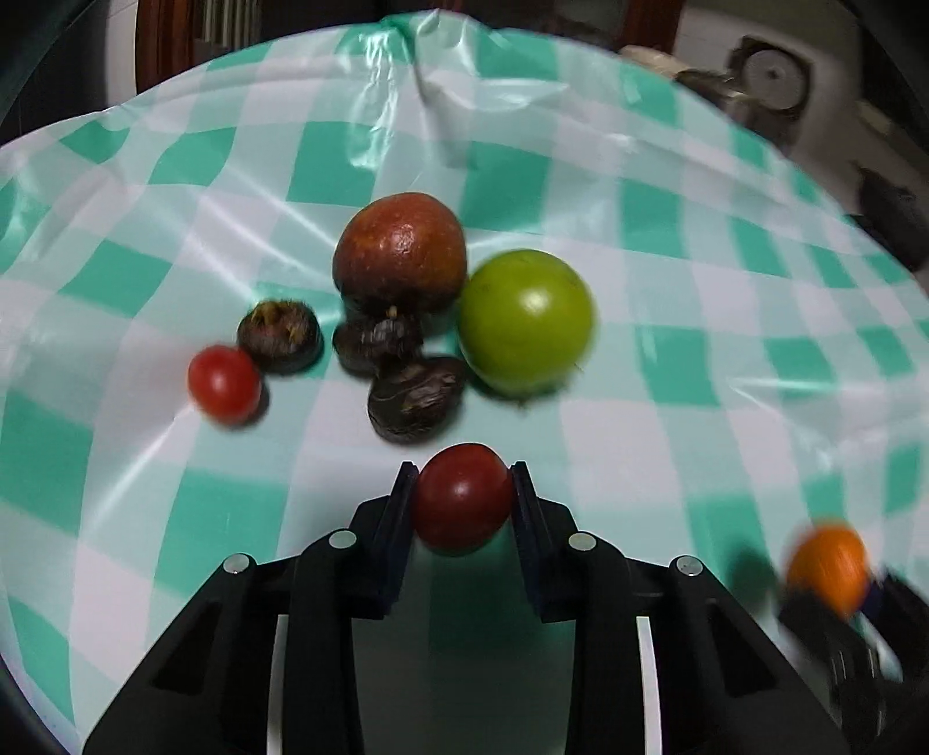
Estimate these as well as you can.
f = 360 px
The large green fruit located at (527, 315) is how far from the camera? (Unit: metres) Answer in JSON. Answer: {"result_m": 0.134}
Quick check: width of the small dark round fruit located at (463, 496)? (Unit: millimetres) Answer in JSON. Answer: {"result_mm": 36}
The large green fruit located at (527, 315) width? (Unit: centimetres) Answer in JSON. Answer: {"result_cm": 5.6}
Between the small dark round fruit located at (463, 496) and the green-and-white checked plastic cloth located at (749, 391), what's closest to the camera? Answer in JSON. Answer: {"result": "small dark round fruit"}
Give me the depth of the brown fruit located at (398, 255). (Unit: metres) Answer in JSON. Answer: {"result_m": 0.140}
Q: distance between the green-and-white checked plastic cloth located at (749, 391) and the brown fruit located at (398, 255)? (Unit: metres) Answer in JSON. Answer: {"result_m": 0.225}
